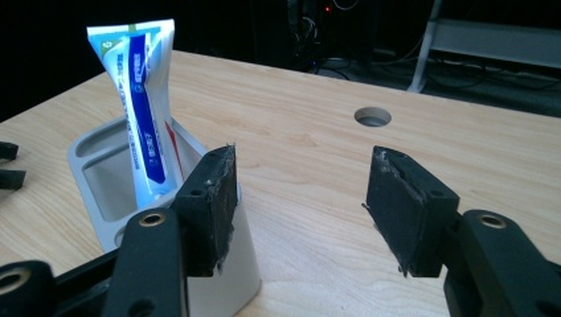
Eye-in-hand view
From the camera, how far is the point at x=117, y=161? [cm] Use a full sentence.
Along the camera's viewing axis, the point at x=117, y=161 is 21.3 cm out.
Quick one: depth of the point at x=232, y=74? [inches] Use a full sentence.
From the lens, the point at x=232, y=74 is about 20.9 in away.
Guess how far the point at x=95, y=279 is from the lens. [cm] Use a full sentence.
The point at x=95, y=279 appears at a camera distance of 6.3 cm.
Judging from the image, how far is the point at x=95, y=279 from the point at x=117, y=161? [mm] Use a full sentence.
A string stretched from the point at x=95, y=279 to the point at x=117, y=161 would measure 172 mm.
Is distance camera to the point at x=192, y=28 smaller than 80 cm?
no
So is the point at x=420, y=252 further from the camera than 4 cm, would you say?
yes
